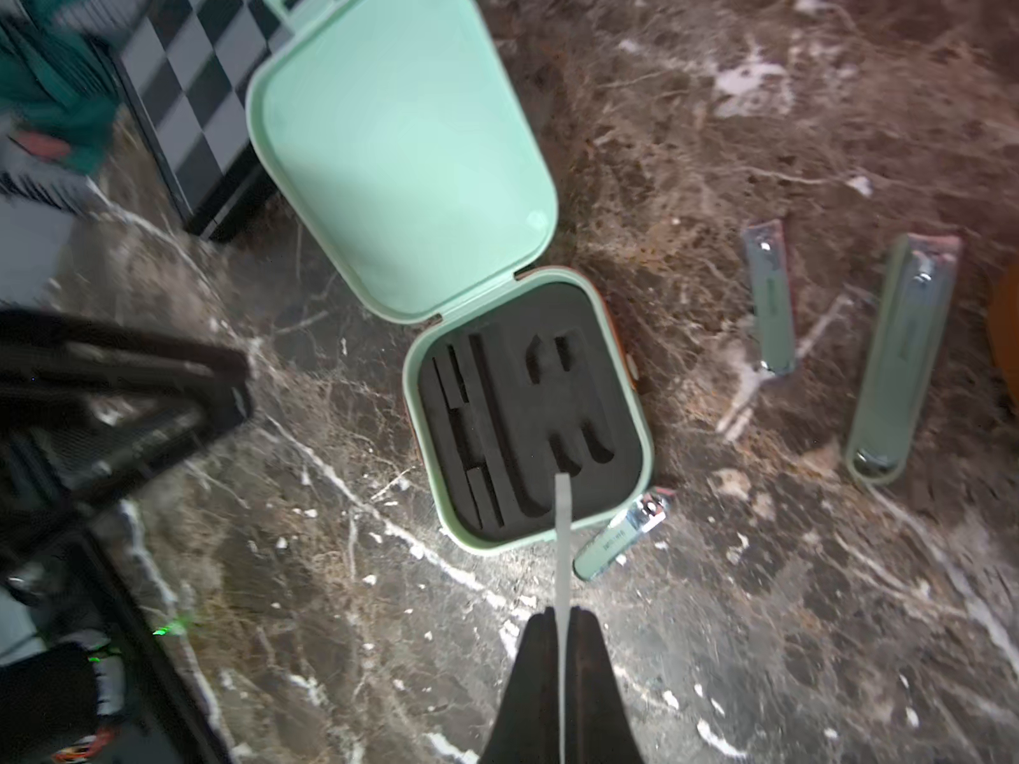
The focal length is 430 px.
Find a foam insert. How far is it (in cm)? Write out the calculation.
Location: (518, 423)
Endpoints: (493, 309), (553, 493)
Size in pixels = √((553 − 493)² + (493 − 309)²) = 194 px
Actual size ≈ 8.6 cm
Distance = focal length × actual size / size in pixels = 430 × 8.6 / 194 = 19.1 cm
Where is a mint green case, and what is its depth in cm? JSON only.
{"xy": [399, 164], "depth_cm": 18.5}
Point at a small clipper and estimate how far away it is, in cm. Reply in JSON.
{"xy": [769, 297], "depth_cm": 17.3}
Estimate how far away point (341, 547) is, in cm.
25.2
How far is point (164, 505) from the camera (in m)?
0.304
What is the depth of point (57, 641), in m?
0.309
